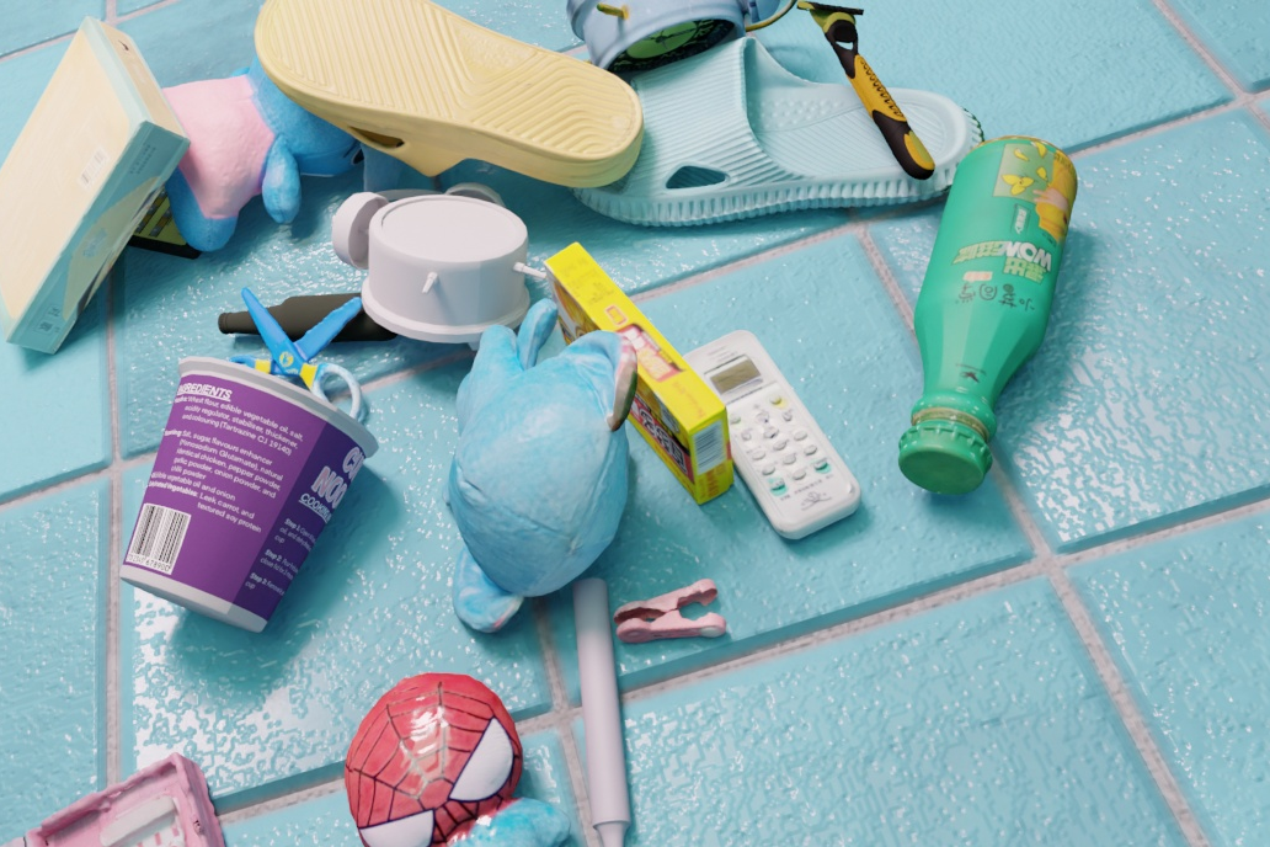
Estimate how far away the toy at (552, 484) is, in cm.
61.7
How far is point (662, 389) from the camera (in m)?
0.62
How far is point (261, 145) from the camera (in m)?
0.77
